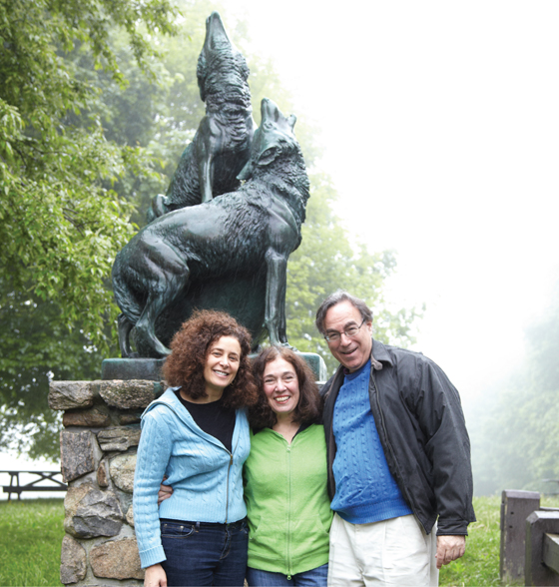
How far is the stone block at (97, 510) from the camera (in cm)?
289.3
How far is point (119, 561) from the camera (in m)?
2.830
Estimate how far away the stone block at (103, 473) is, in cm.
295.1
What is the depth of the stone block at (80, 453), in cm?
296.9
